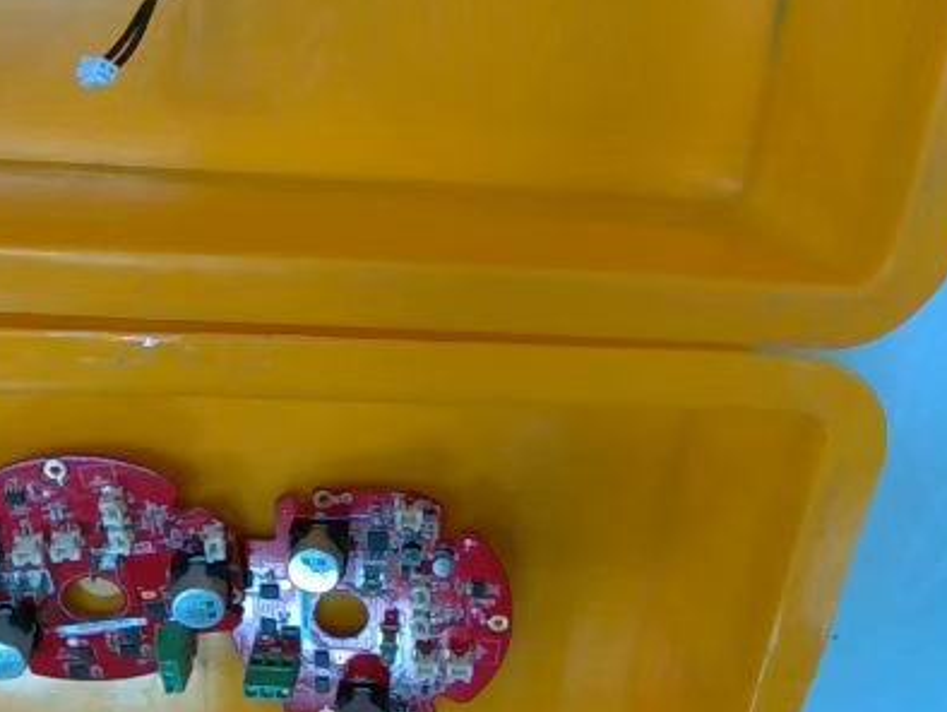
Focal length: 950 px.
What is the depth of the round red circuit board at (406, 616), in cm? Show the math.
True size ~ 8.4 cm
Edge pixels: (246, 594), (510, 631)
Size in the image = sqrt((510 - 246)**2 + (631 - 594)**2) = 267 px
Depth = focal length * true size / size in the image = 950 * 8.4 / 267 = 29.9 cm
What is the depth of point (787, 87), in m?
0.248
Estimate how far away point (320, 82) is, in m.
0.246
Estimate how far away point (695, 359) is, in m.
0.213
